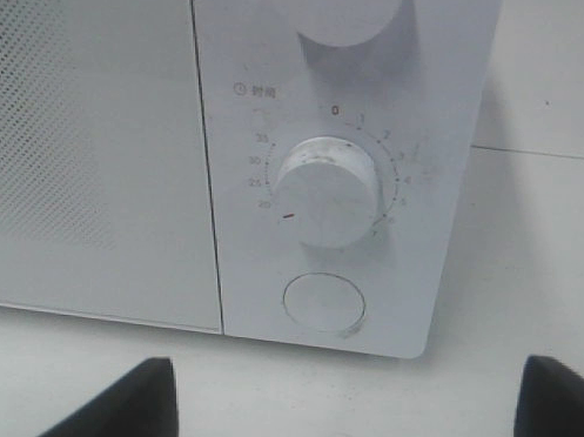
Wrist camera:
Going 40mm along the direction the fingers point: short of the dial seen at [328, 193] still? yes
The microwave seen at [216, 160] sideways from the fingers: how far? 0.045m left
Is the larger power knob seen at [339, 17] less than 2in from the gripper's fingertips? no
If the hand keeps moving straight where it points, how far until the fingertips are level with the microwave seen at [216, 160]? about 0.114m
